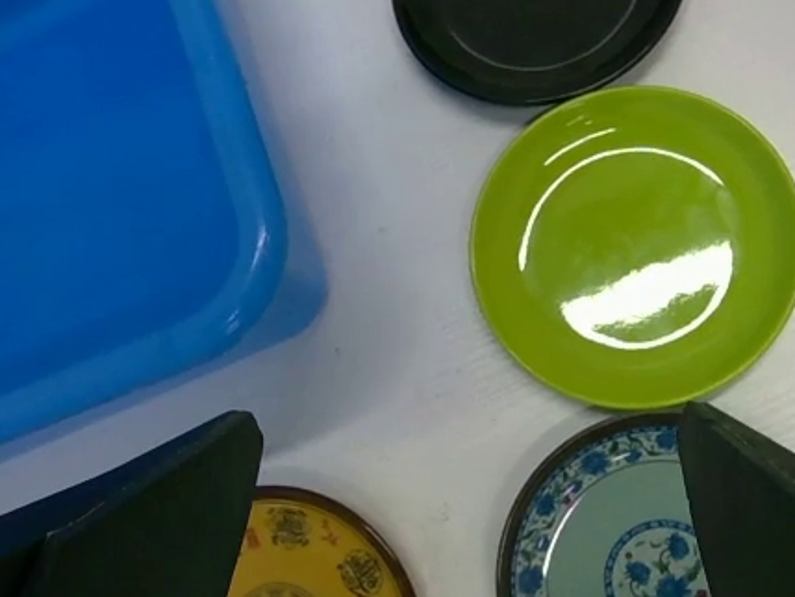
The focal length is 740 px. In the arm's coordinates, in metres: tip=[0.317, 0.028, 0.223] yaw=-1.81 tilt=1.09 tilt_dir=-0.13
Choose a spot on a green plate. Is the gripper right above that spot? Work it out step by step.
Green plate: at (638, 245)
Where the gripper would land: (566, 453)
Gap right in the image: about 0.035 m
Gap up in the image: about 0.095 m
Image right, in the arm's axes = (cos(yaw), sin(yaw)) = (cos(-1.81), sin(-1.81)) = (-0.237, -0.972)
Image up, in the arm's axes = (-sin(yaw), cos(yaw)) = (0.972, -0.237)
Move = gap right * image right + gap up * image up = 0.035 * (-0.237, -0.972) + 0.095 * (0.972, -0.237) = (0.084, -0.057) m
New position = tip + move = (0.317, 0.028) + (0.084, -0.057) = (0.401, -0.029) m
Length of the move = sqrt(0.084^2 + (-0.057)^2) = 0.102 m
Lined up (within 0.02 m)? 0.102 >= 0.02, so no
